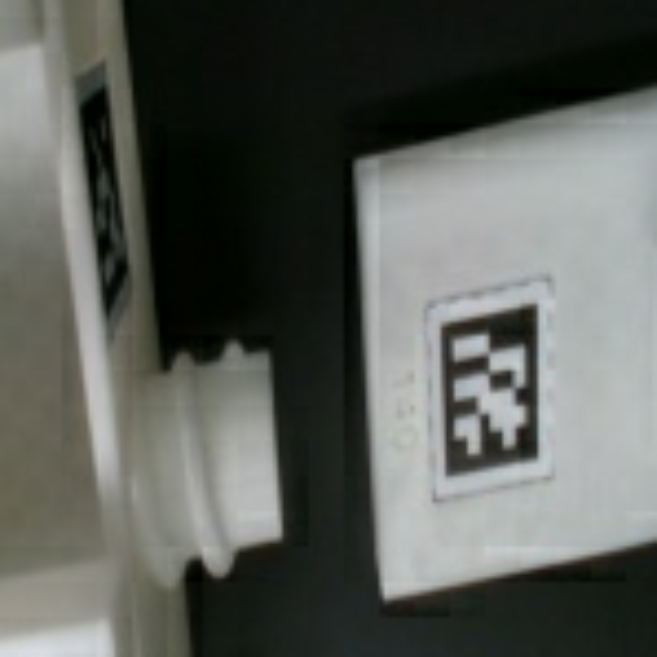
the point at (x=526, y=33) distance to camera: 153 mm
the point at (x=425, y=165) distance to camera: 146 mm
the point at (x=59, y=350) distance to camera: 153 mm
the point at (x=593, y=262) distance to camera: 149 mm
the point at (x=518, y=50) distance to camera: 153 mm
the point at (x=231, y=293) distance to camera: 155 mm
